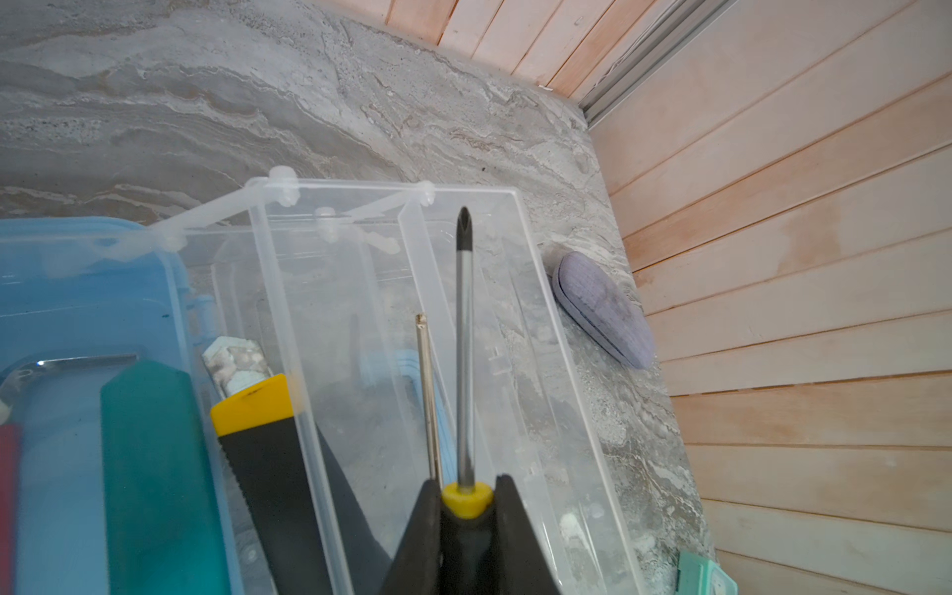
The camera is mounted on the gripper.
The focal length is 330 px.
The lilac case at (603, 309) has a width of 6 centimeters.
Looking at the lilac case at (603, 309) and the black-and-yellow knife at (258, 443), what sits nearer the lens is the black-and-yellow knife.
